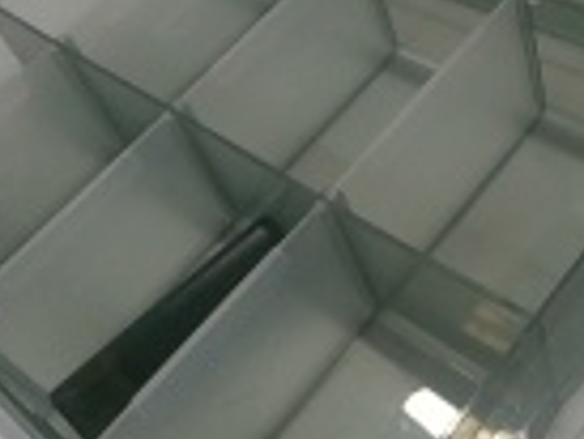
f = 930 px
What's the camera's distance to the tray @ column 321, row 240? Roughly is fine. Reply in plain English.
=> 0.18 metres or so.
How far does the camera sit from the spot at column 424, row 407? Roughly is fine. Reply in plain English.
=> It's about 0.19 metres away.
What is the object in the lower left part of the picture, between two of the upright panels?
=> It is a dark, elongated object that widens toward its lower end, though its exact identity is unclear.
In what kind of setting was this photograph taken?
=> Inside a divided, translucent grey organiser
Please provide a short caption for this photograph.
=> Close view of a compartmented container
